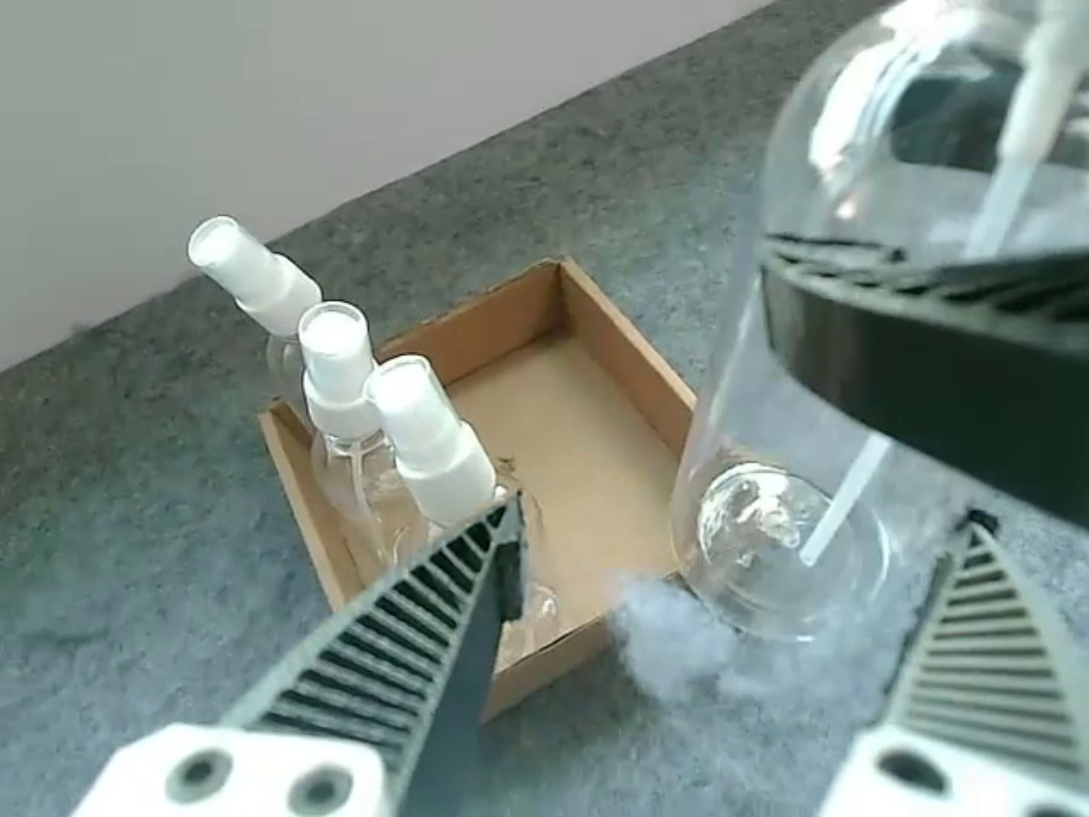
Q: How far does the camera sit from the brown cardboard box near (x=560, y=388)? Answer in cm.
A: ~37 cm
